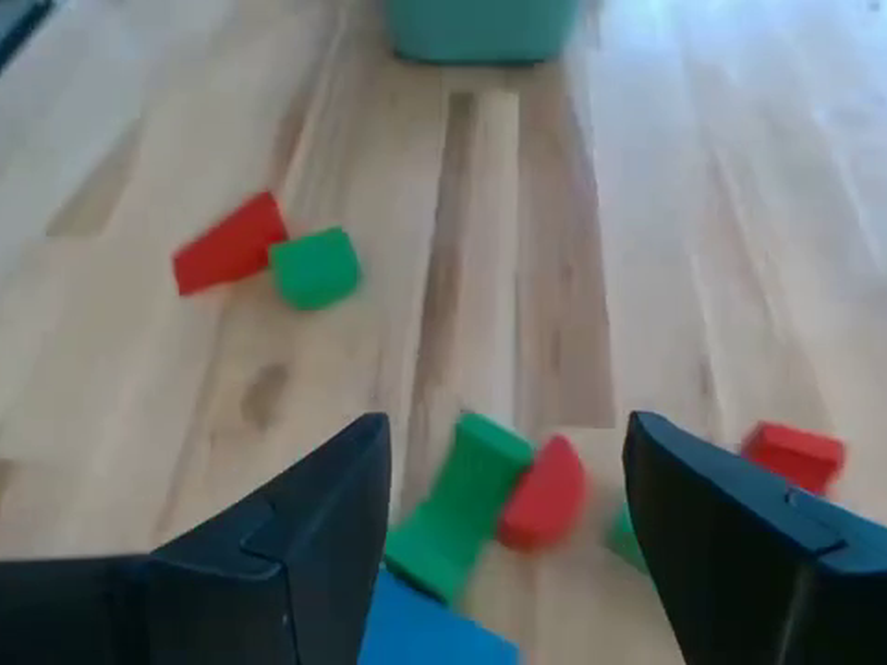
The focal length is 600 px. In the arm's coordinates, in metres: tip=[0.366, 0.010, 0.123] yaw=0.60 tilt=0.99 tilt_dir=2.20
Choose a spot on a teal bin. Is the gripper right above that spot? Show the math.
Teal bin: at (448, 30)
Where the gripper would land: (501, 605)
Gap right in the picture ≈ -0.021 m
Gap up in the picture ≈ 0.326 m
Picture right, in the arm's axes = (cos(yaw), sin(yaw)) = (cos(0.60), sin(0.60)) = (0.825, 0.565)
Picture up, in the arm's axes = (-sin(yaw), cos(yaw)) = (-0.565, 0.825)
Move = gap right × picture right + gap up × picture up = -0.021 × (0.825, 0.565) + 0.326 × (-0.565, 0.825) = (-0.202, 0.257) m
New position = tip + move = (0.366, 0.010) + (-0.202, 0.257) = (0.164, 0.267) m
Distance to move = √((-0.202)² + 0.257²) = 0.327 m
Lined up (within 0.02 m)? 0.327 ≥ 0.02, so no
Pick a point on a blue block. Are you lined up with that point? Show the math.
Blue block: at (418, 634)
Where the gripper would land: (501, 605)
Gap right in the picture ≈ -0.029 m
Gap up in the picture ≈ -0.012 m
Picture right, in the arm's axes = (cos(yaw), sin(yaw)) = (cos(0.60), sin(0.60)) = (0.825, 0.565)
Picture up, in the arm's axes = (-sin(yaw), cos(yaw)) = (-0.565, 0.825)
Move = gap right × picture right + gap up × picture up = -0.029 × (0.825, 0.565) + (-0.012) × (-0.565, 0.825) = (-0.017, -0.026) m
New position = tip + move = (0.366, 0.010) + (-0.017, -0.026) = (0.349, -0.016) m
Distance to move = √((-0.017)² + (-0.026)²) = 0.031 m
Lined up (within 0.02 m)? 0.031 ≥ 0.02, so no
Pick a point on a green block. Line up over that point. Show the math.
Green block: at (311, 259)
Where the gripper would land: (501, 605)
Gap right in the picture ≈ -0.084 m
Gap up in the picture ≈ 0.147 m
Picture right, in the arm's axes = (cos(yaw), sin(yaw)) = (cos(0.60), sin(0.60)) = (0.825, 0.565)
Picture up, in the arm's axes = (-sin(yaw), cos(yaw)) = (-0.565, 0.825)
Move = gap right × picture right + gap up × picture up = -0.084 × (0.825, 0.565) + 0.147 × (-0.565, 0.825) = (-0.152, 0.074) m
New position = tip + move = (0.366, 0.010) + (-0.152, 0.074) = (0.214, 0.084) m
Distance to move = √((-0.152)² + 0.074²) = 0.169 m
Lined up before the move (within 0.02 m)? 0.169 ≥ 0.02, so no
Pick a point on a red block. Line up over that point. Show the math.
Red block: at (220, 257)
Where the gripper would land: (501, 605)
Gap right in the picture ≈ -0.134 m
Gap up in the picture ≈ 0.157 m
Picture right, in the arm's axes = (cos(yaw), sin(yaw)) = (cos(0.60), sin(0.60)) = (0.825, 0.565)
Picture up, in the arm's axes = (-sin(yaw), cos(yaw)) = (-0.565, 0.825)
Move = gap right × picture right + gap up × picture up = -0.134 × (0.825, 0.565) + 0.157 × (-0.565, 0.825) = (-0.199, 0.054) m
New position = tip + move = (0.366, 0.010) + (-0.199, 0.054) = (0.167, 0.064) m
Distance to move = √((-0.199)² + 0.054²) = 0.206 m
Lined up before the move (within 0.02 m)? 0.206 ≥ 0.02, so no
